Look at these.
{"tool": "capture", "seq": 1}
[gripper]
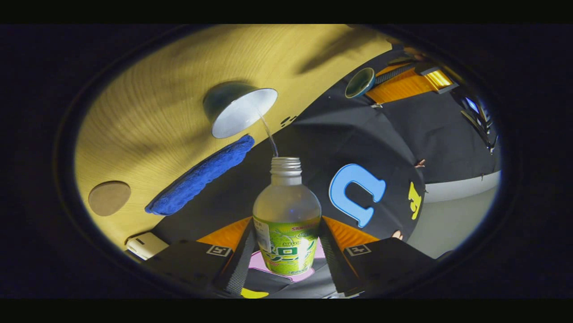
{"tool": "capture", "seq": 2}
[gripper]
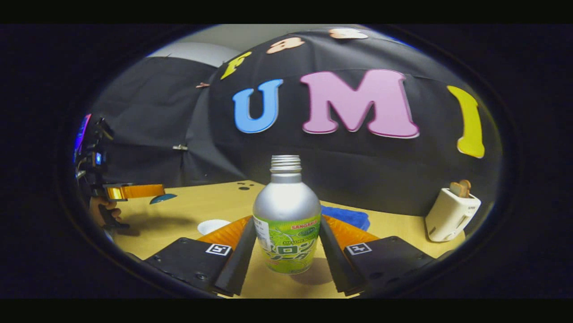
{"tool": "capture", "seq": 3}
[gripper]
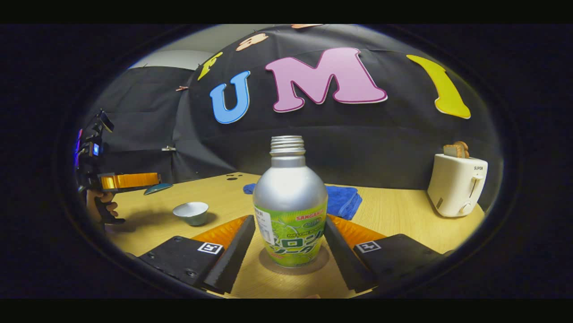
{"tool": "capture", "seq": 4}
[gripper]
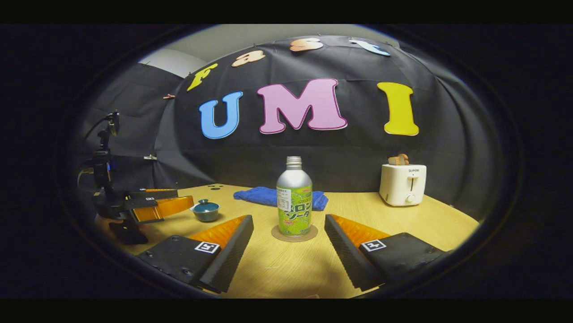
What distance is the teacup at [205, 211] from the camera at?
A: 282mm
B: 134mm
A
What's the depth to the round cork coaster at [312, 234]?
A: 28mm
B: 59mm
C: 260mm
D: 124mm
C
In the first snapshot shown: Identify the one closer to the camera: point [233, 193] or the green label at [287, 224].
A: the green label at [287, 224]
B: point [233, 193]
A
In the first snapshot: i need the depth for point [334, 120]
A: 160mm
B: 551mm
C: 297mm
B
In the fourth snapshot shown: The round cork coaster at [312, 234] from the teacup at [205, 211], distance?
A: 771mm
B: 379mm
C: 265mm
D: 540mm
C
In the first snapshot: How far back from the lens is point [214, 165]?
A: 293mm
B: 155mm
A
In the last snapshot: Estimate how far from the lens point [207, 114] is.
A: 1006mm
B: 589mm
B
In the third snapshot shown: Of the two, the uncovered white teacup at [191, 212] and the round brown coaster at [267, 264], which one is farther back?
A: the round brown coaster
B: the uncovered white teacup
B
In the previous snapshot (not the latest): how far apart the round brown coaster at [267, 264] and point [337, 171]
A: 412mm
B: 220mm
A
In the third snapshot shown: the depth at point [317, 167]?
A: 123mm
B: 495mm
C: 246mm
B
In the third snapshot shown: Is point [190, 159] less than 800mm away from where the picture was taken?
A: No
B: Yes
B
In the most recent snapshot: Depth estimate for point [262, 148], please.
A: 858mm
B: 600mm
B
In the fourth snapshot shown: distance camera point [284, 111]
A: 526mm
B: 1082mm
A
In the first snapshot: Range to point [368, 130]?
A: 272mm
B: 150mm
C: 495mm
C
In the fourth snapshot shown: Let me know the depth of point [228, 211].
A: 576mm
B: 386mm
B
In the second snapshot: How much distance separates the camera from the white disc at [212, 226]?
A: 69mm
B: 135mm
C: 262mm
C
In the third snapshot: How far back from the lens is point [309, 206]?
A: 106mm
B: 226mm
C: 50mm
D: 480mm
A
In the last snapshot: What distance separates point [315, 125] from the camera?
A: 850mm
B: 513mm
B
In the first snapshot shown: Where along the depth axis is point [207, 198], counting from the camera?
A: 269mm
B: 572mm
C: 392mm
C
